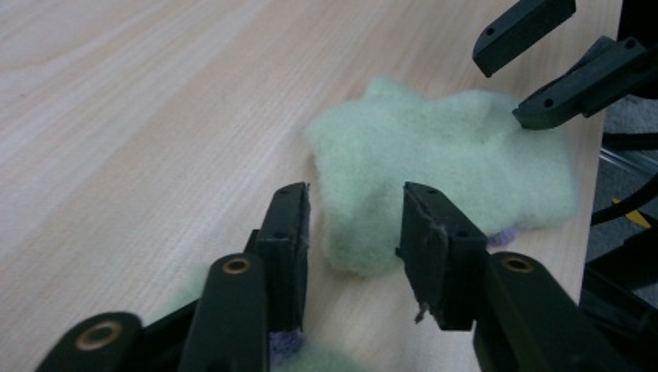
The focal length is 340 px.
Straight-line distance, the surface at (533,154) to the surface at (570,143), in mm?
46 mm

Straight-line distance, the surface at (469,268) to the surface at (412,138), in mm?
71 mm

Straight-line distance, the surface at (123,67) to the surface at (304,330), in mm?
135 mm

